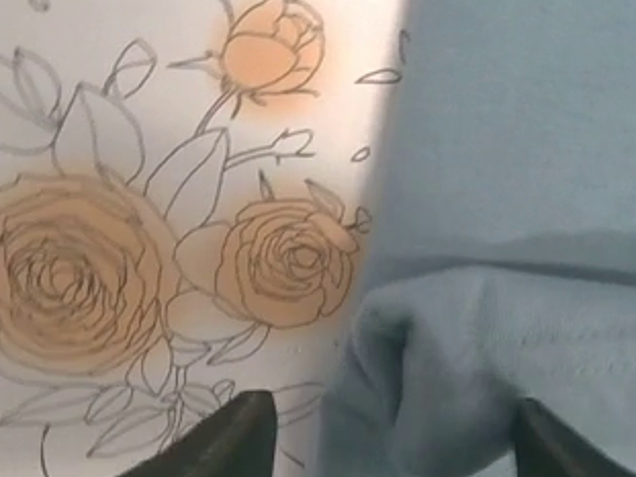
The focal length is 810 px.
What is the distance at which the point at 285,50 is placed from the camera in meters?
0.148

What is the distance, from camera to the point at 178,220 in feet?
0.499

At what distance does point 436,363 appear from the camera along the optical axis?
0.145 m

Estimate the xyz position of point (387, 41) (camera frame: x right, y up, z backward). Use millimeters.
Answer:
(13, 36, -150)

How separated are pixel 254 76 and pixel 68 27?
32mm

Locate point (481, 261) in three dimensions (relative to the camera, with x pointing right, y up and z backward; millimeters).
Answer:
(33, -5, -159)

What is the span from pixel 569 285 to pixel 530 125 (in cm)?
3.2

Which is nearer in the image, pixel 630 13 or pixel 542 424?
pixel 542 424

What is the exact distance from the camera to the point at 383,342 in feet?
0.492

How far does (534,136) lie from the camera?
0.155m

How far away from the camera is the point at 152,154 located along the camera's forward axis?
0.488 feet

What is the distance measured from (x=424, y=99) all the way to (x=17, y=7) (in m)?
0.071

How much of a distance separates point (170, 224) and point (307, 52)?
0.131 feet

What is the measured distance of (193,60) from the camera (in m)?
0.146

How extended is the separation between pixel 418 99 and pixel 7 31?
0.071 metres

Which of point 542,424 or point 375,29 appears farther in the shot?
point 375,29

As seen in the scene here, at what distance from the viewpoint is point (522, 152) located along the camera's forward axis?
155 mm

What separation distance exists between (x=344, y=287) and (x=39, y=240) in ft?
0.186

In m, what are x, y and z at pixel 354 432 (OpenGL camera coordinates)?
(0.008, -0.040, -0.164)

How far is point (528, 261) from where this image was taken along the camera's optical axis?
16.0cm
